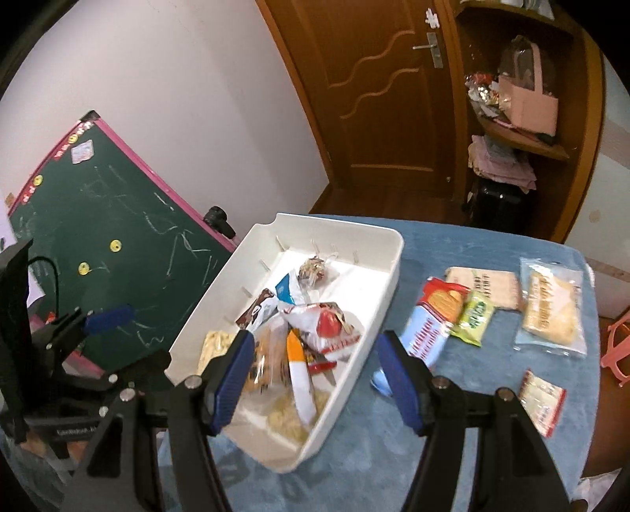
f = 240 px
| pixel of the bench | not in frame |
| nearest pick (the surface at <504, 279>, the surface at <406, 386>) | surface at <406, 386> |
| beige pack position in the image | <488, 285> |
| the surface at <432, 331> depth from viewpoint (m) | 0.248 |
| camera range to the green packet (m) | 0.259 |
